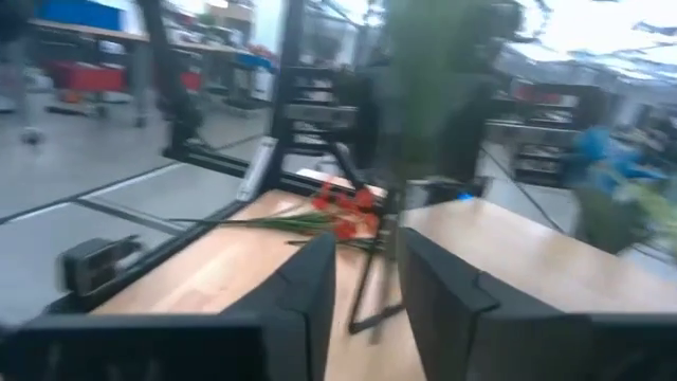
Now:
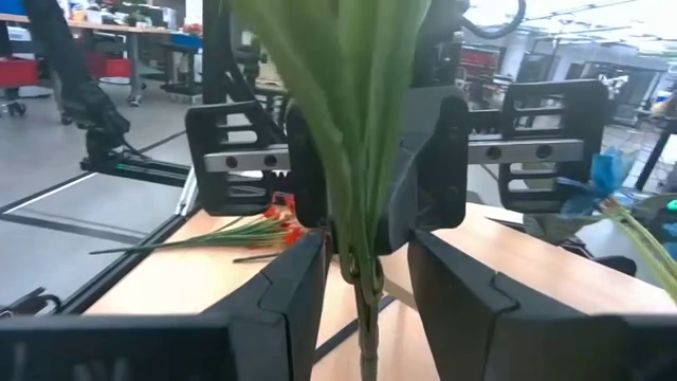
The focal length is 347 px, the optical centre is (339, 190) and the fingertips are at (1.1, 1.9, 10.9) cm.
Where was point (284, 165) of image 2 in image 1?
[347, 119]
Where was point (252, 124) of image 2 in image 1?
[331, 87]
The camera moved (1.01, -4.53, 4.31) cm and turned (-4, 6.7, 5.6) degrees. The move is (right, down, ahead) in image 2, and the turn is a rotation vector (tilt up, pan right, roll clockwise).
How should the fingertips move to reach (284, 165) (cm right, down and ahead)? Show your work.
In image 1: (347, 119)
Lens distortion: small
Corrected for the turn = (347, 119) rotated by (4, -6.7, -5.6) degrees = (298, 94)
Parallax in y = 94 − 165 = -71 px
Pixels from centre = 94 − 190 = -96 px
Depth = (focal length × move down − pixels from centre × move ahead) / parallax = (347 × (-4.53) − (-96) × 4.31) / (-71) = (-1571.91 − (-413.76)) / (-71) = -1158.15 / (-71) = 16.3 cm
Right of the camera = (x − centre x) × depth / focal length = (284 − 339) × 16.3 / 347 = -2.6 cm
Down from the camera = (y − centre y) × depth / focal length = (165 − 190) × 16.3 / 347 = -1.2 cm
Offset = (right, down, depth) − fingertips = (-2.6, -1.2, 16.3) − (1.1, 1.9, 10.9) = (-3.7, -3.1, 5.4) cm
Would the fingertips close on that exact spot? no
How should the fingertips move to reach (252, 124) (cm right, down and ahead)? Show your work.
In image 1: (331, 87)
Lens distortion: small
Corrected for the turn = (331, 87) rotated by (4, -6.7, -5.6) degrees = (278, 62)
Parallax in y = 62 − 124 = -62 px
Pixels from centre = 62 − 190 = -128 px
Depth = (focal length × move down − pixels from centre × move ahead) / parallax = (347 × (-4.53) − (-128) × 4.31) / (-62) = (-1571.91 − (-551.68)) / (-62) = -1020.23 / (-62) = 16.5 cm
Right of the camera = (x − centre x) × depth / focal length = (252 − 339) × 16.5 / 347 = -4.1 cm
Down from the camera = (y − centre y) × depth / focal length = (124 − 190) × 16.5 / 347 = -3.1 cm
Offset = (right, down, depth) − fingertips = (-4.1, -3.1, 16.5) − (1.1, 1.9, 10.9) = (-5.2, -5.0, 5.6) cm
Would the fingertips close on that exact spot? no
